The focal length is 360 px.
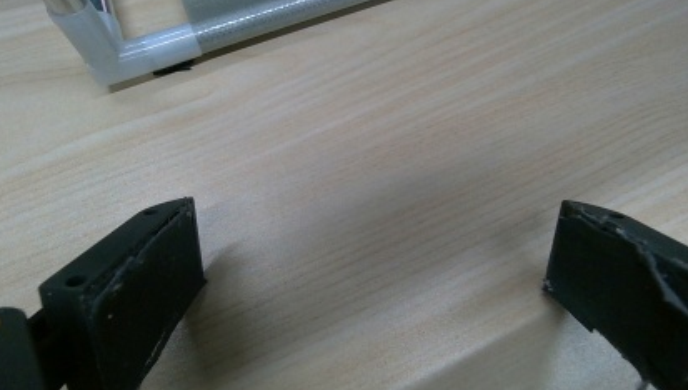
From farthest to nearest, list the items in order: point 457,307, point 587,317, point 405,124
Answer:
point 405,124
point 457,307
point 587,317

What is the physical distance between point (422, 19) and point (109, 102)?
124 mm

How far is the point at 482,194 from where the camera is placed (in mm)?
115

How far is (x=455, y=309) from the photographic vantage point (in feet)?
0.330

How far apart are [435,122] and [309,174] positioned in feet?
0.158

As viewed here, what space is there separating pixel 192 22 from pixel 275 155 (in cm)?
5.9

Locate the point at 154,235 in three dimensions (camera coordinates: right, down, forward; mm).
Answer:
(-38, 8, 71)

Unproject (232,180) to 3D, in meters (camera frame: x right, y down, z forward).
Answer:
(-0.036, -0.005, 0.116)

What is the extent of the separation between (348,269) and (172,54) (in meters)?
0.096

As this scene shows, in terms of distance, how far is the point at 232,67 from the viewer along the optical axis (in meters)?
0.135

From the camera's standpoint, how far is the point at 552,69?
0.138 m

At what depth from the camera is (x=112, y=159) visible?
11.9cm

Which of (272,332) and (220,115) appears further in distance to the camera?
(220,115)

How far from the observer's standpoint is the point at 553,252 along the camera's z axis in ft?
0.281

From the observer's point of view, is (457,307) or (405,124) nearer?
(457,307)

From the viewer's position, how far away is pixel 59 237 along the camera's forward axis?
0.108m

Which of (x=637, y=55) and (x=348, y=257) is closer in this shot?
(x=348, y=257)

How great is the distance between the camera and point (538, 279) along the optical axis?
10.5 centimetres

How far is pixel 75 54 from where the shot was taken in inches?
5.40

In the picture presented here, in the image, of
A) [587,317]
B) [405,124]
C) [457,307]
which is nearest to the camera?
[587,317]

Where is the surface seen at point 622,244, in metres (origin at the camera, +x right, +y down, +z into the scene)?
(0.053, 0.009, 0.068)

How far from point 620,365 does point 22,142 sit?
0.639 ft

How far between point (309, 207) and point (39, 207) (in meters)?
0.084
